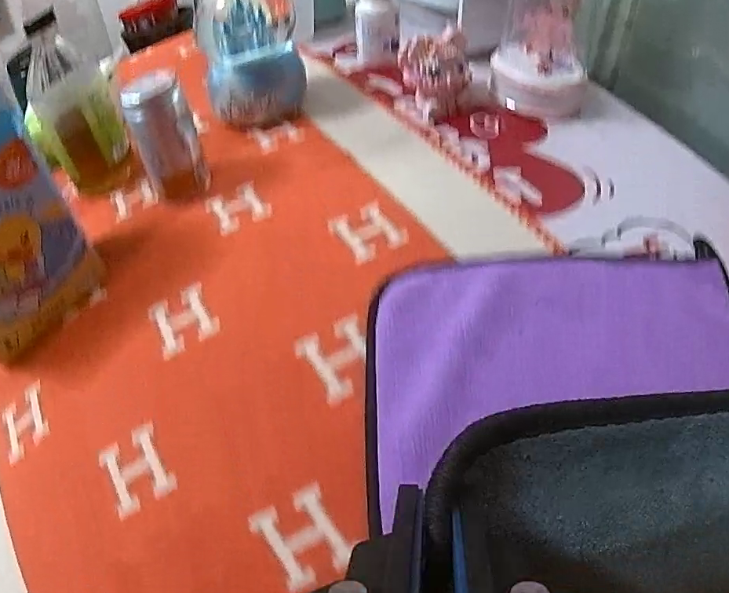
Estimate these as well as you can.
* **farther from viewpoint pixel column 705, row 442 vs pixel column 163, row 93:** pixel column 163, row 93
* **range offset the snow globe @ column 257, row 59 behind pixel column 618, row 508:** 0.300 meters
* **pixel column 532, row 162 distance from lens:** 0.410 meters
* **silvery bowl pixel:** silvery bowl not visible
